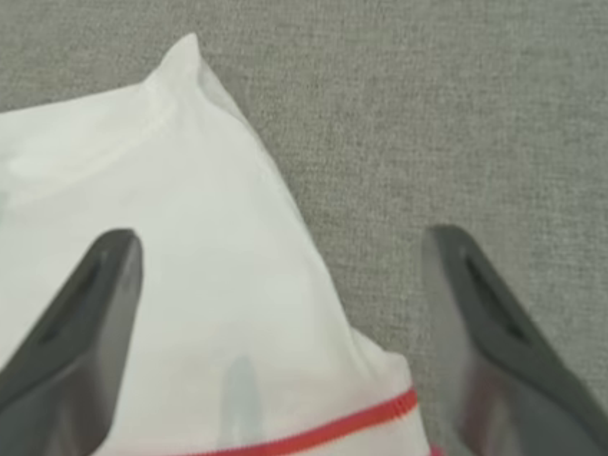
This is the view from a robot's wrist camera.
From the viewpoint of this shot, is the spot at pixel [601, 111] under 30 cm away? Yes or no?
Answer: Yes.
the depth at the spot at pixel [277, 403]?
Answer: Approx. 16.6 cm.
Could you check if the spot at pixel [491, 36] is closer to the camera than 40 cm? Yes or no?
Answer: Yes.
